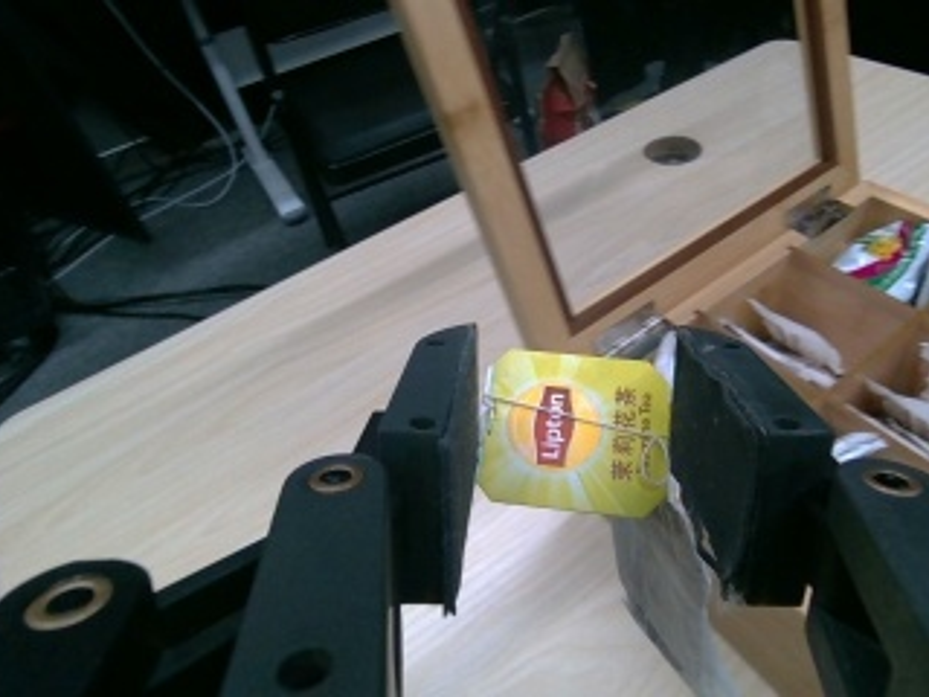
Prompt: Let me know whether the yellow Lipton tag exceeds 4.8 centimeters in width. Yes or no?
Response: No

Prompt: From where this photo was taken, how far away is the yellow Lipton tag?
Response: About 10.8 centimeters

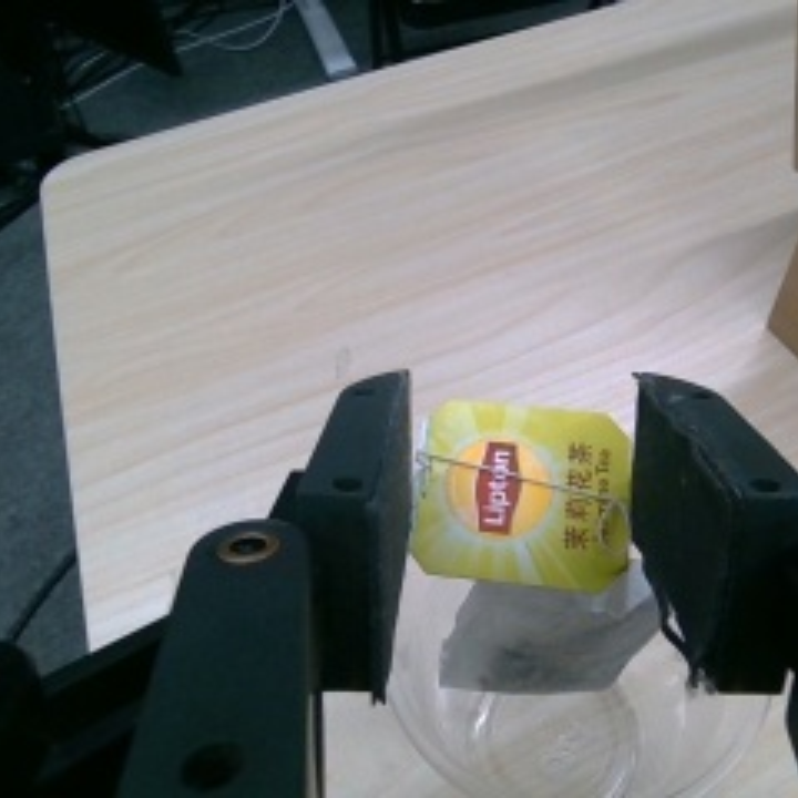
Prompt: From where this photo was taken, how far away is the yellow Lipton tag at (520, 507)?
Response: About 10.7 centimeters

